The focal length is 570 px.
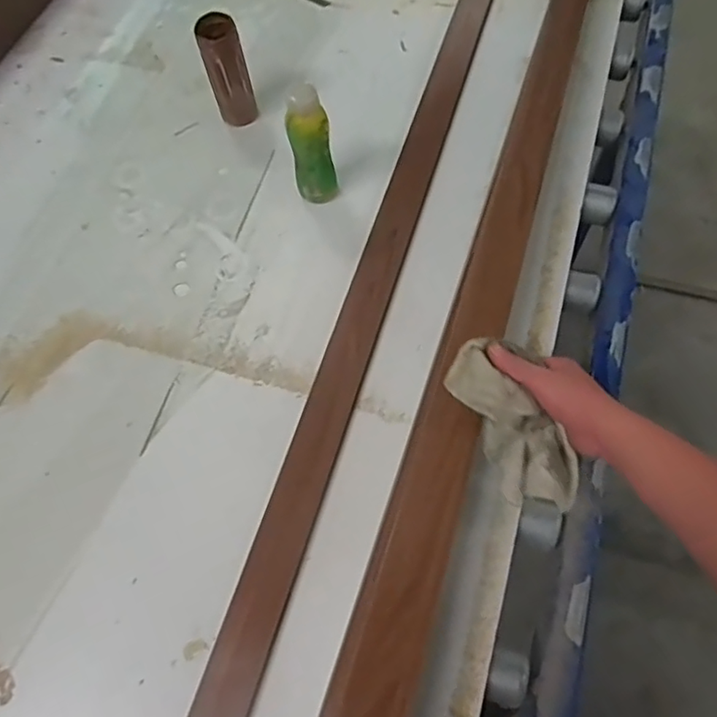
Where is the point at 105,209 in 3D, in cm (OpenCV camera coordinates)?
(-39.4, -23.3, 88.3)

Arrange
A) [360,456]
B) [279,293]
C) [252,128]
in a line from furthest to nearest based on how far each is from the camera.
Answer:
[252,128], [279,293], [360,456]

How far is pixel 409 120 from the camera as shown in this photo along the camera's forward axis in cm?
92.5

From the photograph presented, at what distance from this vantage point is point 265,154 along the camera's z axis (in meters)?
0.898

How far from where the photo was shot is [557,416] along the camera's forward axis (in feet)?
1.719

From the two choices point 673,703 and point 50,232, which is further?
point 673,703

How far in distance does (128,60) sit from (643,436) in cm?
105.9

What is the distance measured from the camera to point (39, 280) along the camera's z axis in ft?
2.691

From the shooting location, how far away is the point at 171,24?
3.515 feet

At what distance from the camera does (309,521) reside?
2.096 feet

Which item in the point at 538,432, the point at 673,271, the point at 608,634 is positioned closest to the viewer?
the point at 538,432

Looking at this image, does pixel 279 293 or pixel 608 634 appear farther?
pixel 608 634

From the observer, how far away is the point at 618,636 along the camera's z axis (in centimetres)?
126.6

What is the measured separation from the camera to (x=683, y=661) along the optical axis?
1194 mm

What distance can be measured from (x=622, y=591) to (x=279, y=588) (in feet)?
3.219

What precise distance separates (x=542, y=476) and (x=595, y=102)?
2.191ft

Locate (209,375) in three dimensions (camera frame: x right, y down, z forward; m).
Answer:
(-0.195, 0.022, 0.742)

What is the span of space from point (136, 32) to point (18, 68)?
0.229 m

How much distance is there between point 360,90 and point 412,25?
0.182 metres

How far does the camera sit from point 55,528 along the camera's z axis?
663 mm

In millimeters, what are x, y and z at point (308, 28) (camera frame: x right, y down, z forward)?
(-93, -612, 1050)

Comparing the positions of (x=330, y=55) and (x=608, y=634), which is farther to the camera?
(x=608, y=634)

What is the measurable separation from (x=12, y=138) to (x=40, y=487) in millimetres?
632
